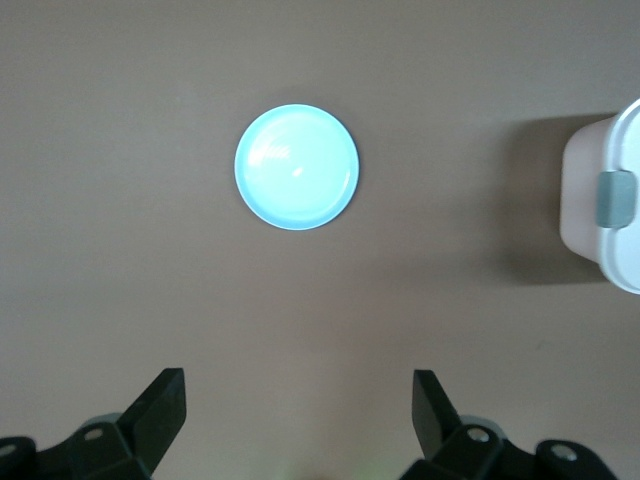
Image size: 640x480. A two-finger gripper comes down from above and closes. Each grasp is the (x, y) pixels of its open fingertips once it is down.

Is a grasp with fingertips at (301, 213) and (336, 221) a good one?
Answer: No

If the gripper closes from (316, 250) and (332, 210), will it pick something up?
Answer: No

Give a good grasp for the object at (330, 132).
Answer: [[298, 162], [306, 102]]

